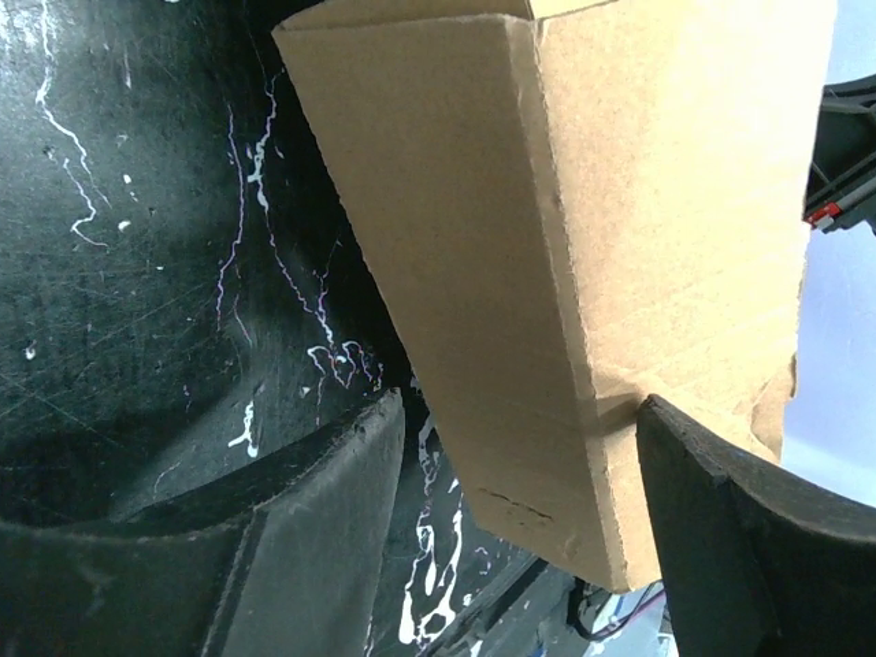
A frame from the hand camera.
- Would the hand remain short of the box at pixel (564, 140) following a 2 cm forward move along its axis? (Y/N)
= N
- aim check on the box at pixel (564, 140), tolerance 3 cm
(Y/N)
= N
